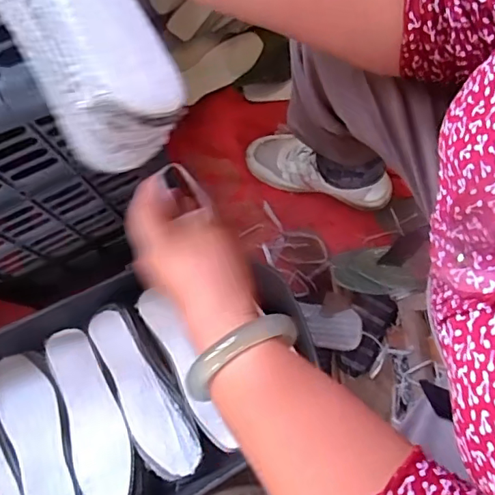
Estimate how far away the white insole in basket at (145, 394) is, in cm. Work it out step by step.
Edges: (94, 316), (188, 477)
Real size ≈ 23.4 cm
Apparent size = √((188 - 94)² + (477 - 316)²) = 186 px
Focal length ≈ 500 px
Depth = focal length · real size / apparent size = 500 · 23.4 / 186 = 62.9 cm
